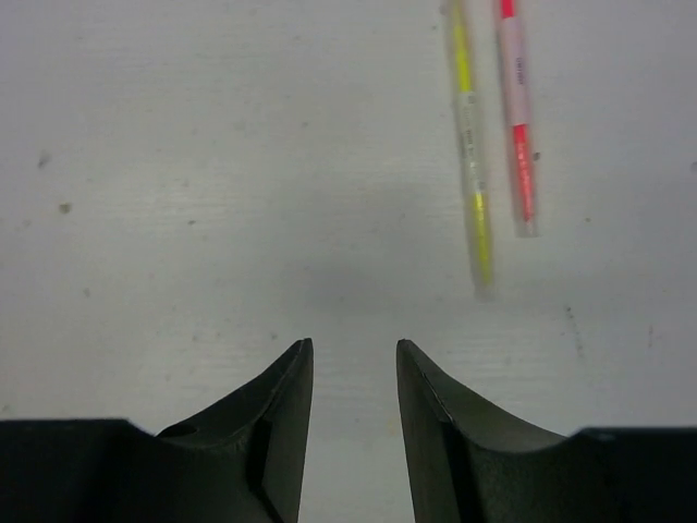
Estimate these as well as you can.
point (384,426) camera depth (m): 0.23
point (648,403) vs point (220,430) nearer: point (220,430)
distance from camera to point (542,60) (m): 0.20
